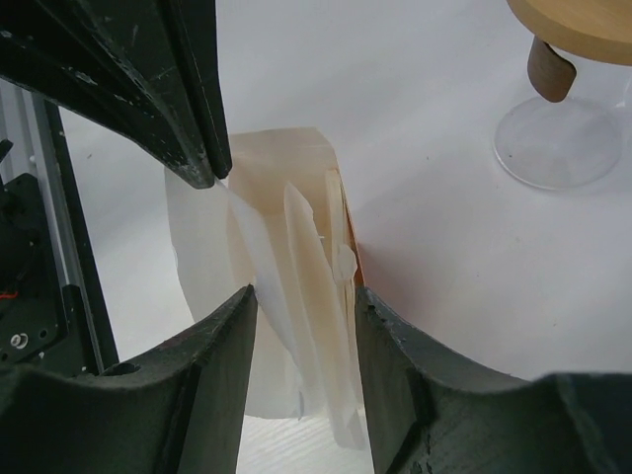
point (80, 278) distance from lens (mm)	359
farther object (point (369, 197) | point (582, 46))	point (369, 197)
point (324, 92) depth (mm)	358
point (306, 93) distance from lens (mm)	363
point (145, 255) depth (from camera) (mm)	346
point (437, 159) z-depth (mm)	306
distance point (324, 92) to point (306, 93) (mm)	17
